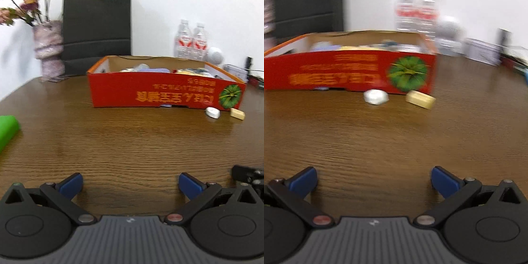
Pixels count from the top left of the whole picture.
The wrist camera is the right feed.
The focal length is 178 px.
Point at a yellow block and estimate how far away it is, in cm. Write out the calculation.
Pixel: (420, 99)
Edge pixels: (406, 94), (433, 104)
Size in the image = √((433 - 406)² + (104 - 94)²) = 29 px
Real size ≈ 4.2 cm
Distance = focal length × real size / size in the image = 178 × 4.2 / 29 = 25.8 cm
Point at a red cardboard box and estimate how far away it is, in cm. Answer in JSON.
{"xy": [327, 72], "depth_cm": 26.8}
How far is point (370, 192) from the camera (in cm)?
14.3
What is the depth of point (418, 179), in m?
0.152
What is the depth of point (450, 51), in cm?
50.2
